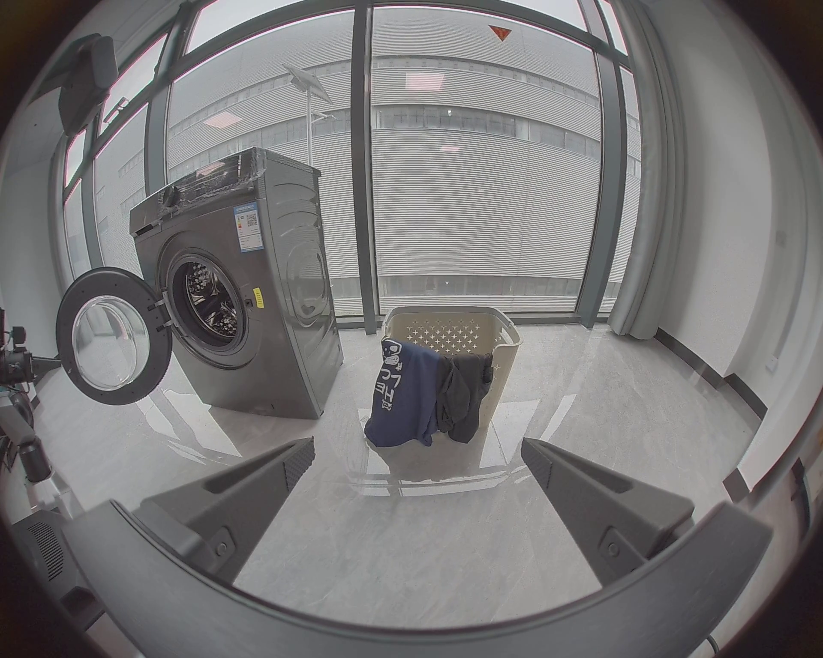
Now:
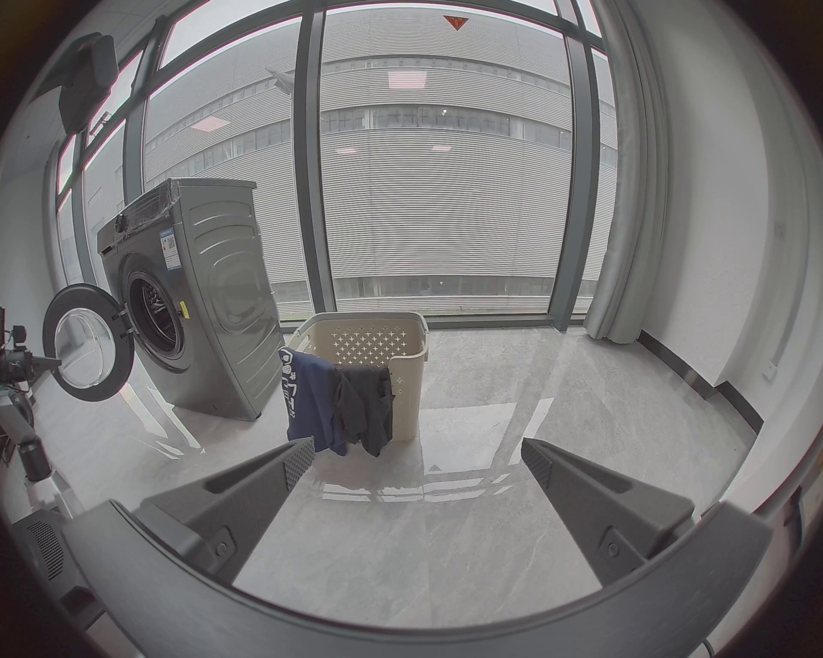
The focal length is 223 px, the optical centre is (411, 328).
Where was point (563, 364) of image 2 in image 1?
[596, 357]
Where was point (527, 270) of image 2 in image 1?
[559, 270]
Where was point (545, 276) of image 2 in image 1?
[574, 277]
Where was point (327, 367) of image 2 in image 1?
[437, 356]
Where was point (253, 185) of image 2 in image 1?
[314, 172]
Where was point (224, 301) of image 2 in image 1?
[298, 291]
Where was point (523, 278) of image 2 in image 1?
[555, 278]
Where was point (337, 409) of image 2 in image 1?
[443, 398]
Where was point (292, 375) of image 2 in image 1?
[399, 366]
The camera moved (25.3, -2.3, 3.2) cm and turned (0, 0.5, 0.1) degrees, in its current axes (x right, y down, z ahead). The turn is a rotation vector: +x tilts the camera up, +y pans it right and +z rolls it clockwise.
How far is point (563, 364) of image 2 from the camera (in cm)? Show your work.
In image 1: (596, 357)
Lens distortion: too large to triangulate
Depth ≈ 101.2 cm
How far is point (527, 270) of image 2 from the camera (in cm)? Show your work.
In image 1: (559, 270)
Lens distortion: too large to triangulate
Depth ≈ 128.3 cm
